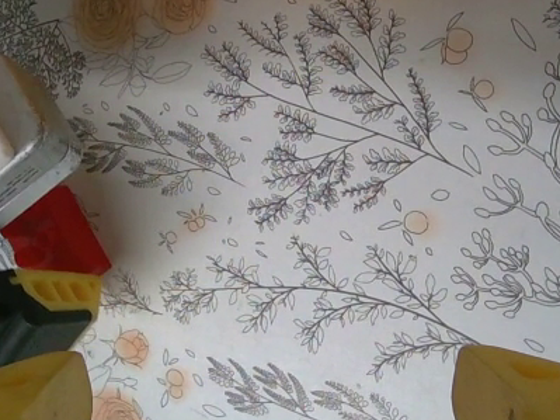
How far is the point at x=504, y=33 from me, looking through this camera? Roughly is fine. 8 inches
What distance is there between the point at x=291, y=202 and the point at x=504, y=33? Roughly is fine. 4 inches
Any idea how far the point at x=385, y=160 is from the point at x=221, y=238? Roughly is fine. 3 inches
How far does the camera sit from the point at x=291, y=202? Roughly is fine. 9 inches
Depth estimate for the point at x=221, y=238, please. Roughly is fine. 9 inches
